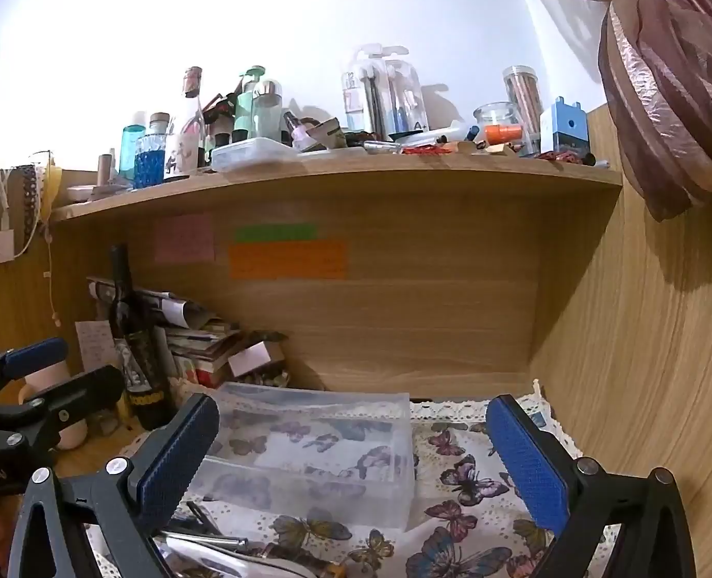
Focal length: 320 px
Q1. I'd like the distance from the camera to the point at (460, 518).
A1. 25.0 cm

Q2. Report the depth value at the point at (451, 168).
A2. 25.0 cm

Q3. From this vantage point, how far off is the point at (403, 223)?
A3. 47.3 cm

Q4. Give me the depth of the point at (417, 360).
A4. 51.3 cm

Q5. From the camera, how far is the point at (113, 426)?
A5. 37.9 cm

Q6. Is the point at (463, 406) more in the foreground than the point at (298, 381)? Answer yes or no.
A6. yes

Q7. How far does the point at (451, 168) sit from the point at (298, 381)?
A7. 44.2 cm

